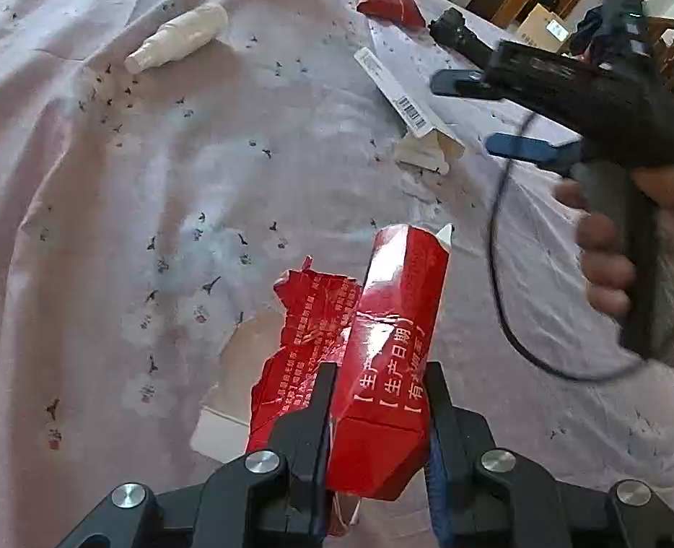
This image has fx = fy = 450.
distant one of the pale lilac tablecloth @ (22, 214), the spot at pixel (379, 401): the pale lilac tablecloth @ (22, 214)
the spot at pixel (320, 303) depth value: 15 centimeters
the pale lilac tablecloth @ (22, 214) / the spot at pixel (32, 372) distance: 8 centimeters
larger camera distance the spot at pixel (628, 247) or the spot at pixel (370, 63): the spot at pixel (370, 63)
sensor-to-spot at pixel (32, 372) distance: 14 centimeters
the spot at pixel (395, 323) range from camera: 11 centimeters
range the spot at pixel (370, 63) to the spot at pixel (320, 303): 26 centimeters
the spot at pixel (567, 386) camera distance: 25 centimeters
